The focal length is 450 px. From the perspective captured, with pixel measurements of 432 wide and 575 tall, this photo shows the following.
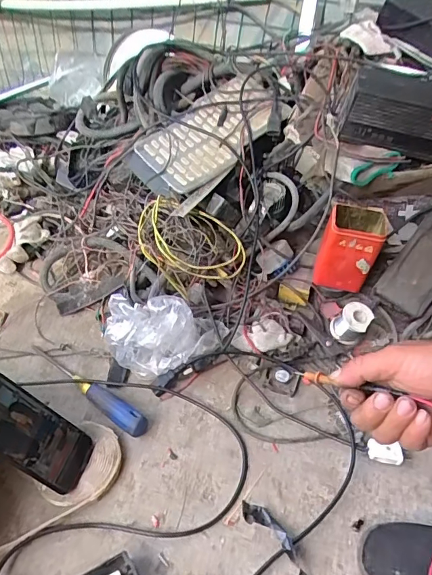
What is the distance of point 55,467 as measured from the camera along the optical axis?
0.554m

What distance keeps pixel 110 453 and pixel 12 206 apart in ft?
1.983

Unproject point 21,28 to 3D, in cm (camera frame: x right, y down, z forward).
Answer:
(-47.4, -63.2, 108.4)

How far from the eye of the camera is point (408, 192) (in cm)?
79.6

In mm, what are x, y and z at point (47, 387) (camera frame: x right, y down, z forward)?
(-257, 154, 681)

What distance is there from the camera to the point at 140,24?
1.029m

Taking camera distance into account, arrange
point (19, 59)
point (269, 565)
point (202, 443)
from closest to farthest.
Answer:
point (269, 565) → point (202, 443) → point (19, 59)

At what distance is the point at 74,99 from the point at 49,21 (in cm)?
18.2

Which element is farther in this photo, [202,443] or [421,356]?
[202,443]

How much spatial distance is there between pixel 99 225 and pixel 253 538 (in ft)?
1.999

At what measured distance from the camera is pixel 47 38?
43.23 inches

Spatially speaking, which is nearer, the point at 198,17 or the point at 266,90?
the point at 266,90

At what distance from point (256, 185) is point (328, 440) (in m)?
0.471

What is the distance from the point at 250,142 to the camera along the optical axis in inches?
32.39

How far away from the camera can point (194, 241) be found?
79.3cm

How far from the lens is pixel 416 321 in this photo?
2.516 feet

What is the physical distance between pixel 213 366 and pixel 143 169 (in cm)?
36.4

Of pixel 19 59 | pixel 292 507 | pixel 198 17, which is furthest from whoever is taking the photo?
pixel 19 59

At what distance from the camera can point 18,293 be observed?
0.824m

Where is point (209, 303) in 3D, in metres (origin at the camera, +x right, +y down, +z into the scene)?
(-0.011, 0.028, 0.773)

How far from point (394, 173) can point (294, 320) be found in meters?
0.298

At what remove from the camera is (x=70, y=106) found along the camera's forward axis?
3.570ft

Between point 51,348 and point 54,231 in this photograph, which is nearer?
point 51,348
